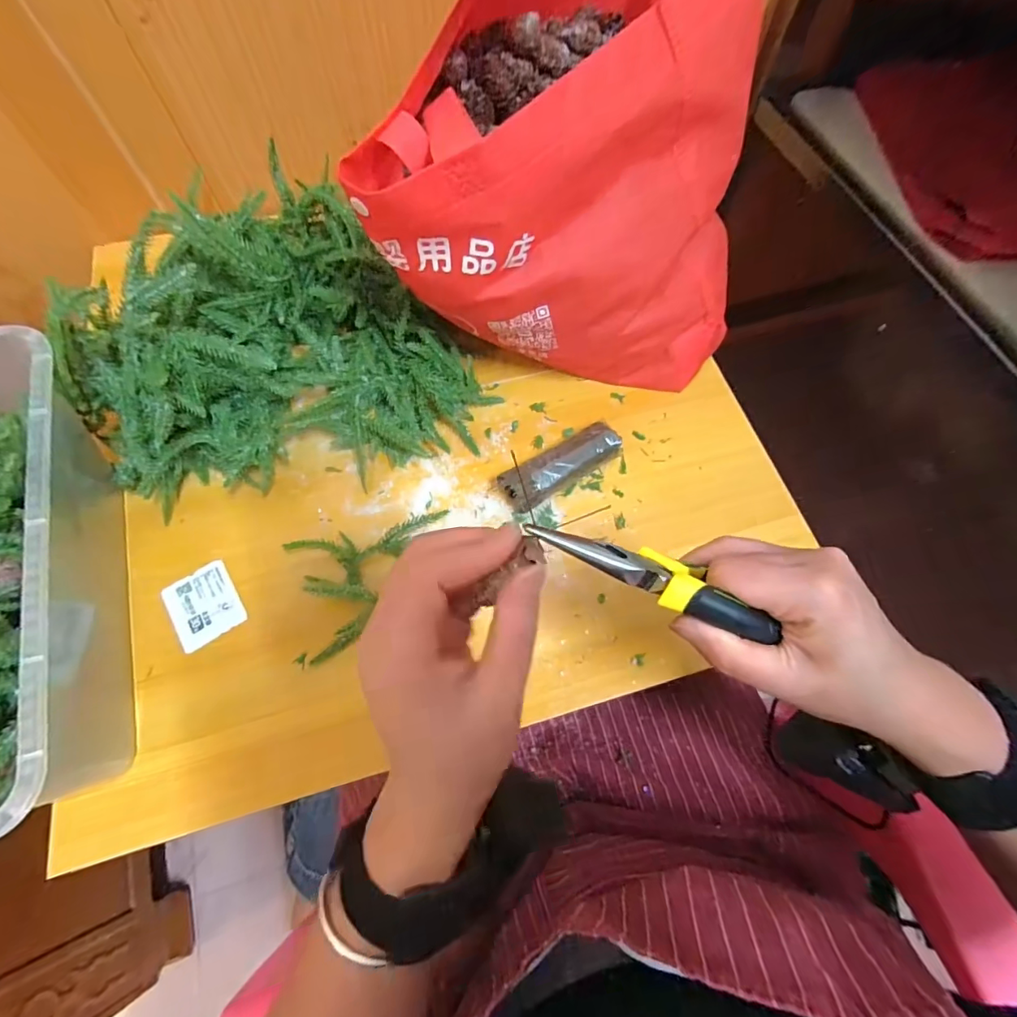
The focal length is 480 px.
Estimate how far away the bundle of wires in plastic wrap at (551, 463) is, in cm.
41.2
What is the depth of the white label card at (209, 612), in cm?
37.6
